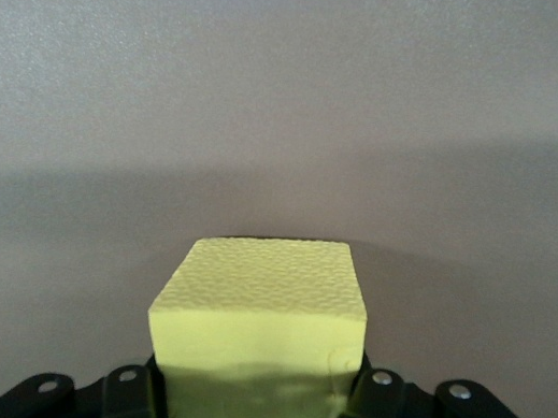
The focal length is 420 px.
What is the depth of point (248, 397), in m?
0.120
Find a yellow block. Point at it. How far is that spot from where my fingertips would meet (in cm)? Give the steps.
Where the fingertips would meet: at (266, 352), depth ≈ 16.4 cm
Yellow block: at (259, 319), depth ≈ 11.5 cm
Ahead = object depth − fingertip depth = 11.5 − 16.4 = -4.9 cm
Right of the fingertips ≈ 0.1 cm
Down from the fingertips ≈ -2.8 cm
Straight-line distance = √(ahead² + right² + down²) = √((-4.9)² + 0.1² + (-2.8)²) = 5.6 cm
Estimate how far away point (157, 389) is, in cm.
12.0
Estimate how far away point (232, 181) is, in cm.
16.9
